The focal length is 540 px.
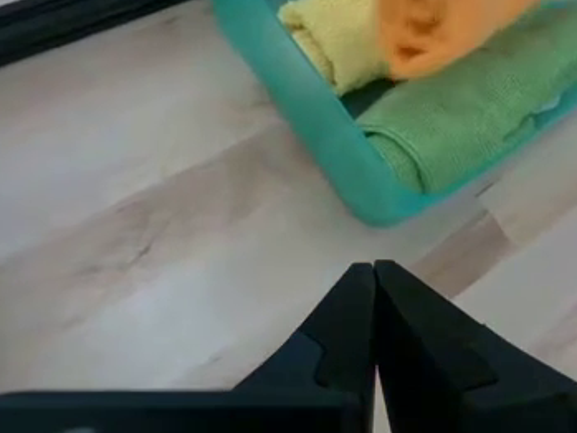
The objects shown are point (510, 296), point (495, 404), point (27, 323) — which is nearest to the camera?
point (495, 404)

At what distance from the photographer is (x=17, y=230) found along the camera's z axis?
0.251m

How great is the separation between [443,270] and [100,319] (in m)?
0.172

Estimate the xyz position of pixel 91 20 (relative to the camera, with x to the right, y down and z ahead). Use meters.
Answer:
(-0.104, -0.104, 0.285)

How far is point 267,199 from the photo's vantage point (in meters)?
0.279

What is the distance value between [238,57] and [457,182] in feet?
0.466

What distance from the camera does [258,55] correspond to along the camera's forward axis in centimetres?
28.1

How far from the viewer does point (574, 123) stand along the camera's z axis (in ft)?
1.103

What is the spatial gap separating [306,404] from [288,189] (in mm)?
249

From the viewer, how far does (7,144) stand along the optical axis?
0.864 feet

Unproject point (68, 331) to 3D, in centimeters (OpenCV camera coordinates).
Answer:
(-9.6, 5.0, 24.1)

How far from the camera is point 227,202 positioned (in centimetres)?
27.4

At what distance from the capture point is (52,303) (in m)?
0.244

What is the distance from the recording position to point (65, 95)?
10.91 inches

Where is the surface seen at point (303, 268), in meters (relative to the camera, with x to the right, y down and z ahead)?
(0.008, 0.026, 0.270)

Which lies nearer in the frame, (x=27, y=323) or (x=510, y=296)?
(x=27, y=323)

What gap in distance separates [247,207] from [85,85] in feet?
0.347

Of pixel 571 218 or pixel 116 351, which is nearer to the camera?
pixel 116 351

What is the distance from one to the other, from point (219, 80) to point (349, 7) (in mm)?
81

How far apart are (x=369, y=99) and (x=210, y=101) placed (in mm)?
90

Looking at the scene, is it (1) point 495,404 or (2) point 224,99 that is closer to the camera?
(1) point 495,404

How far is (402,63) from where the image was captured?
0.238m

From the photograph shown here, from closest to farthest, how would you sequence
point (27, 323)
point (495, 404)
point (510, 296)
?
point (495, 404) → point (27, 323) → point (510, 296)
